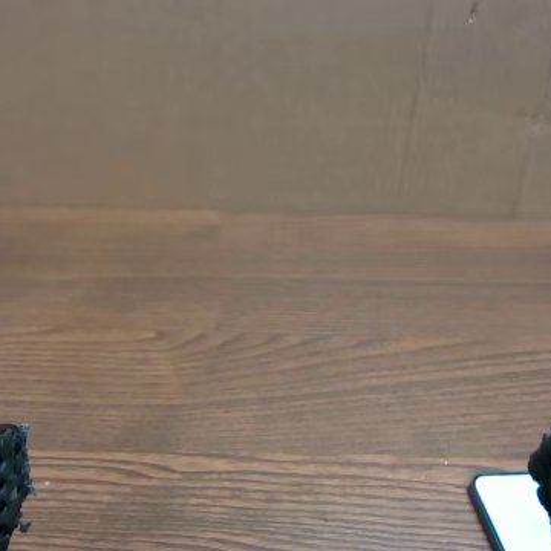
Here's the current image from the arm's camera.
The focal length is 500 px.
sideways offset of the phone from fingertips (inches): 5.1 to the right
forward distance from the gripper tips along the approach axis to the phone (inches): 4.2
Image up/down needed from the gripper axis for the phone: down
